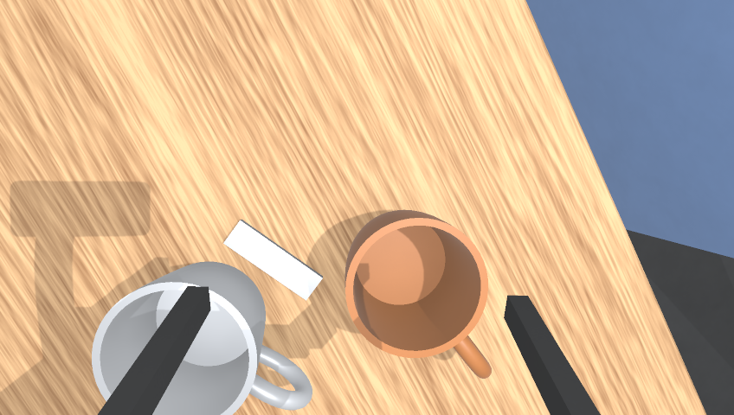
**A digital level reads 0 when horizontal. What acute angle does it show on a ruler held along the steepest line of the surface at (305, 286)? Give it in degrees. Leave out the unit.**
0

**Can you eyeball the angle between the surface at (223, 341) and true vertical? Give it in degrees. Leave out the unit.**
90

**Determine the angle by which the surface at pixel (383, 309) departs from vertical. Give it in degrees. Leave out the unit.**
7

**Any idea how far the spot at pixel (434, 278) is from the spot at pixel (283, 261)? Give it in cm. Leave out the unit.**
10

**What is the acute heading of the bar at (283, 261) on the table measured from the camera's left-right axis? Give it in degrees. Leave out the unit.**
37

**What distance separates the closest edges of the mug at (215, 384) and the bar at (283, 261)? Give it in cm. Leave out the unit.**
1

